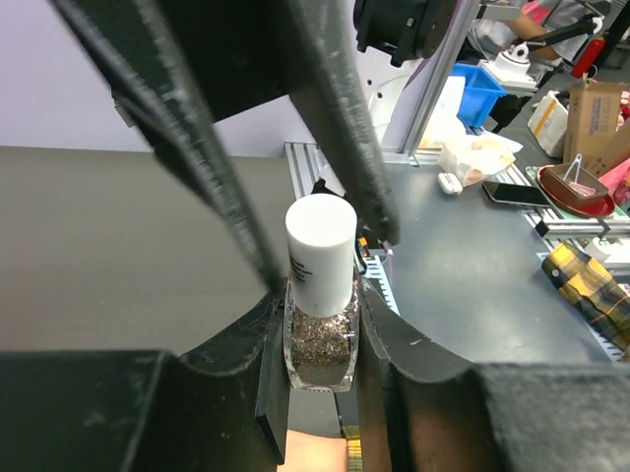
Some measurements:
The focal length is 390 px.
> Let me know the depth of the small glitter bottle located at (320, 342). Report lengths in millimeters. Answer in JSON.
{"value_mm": 99}
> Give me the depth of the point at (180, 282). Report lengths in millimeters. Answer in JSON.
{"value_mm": 572}
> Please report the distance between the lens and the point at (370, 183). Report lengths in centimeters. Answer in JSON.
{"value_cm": 9.1}
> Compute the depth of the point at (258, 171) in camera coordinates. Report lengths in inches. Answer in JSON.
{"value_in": 31.0}
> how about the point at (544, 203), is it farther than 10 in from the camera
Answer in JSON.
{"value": true}
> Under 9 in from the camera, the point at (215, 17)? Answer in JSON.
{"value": true}
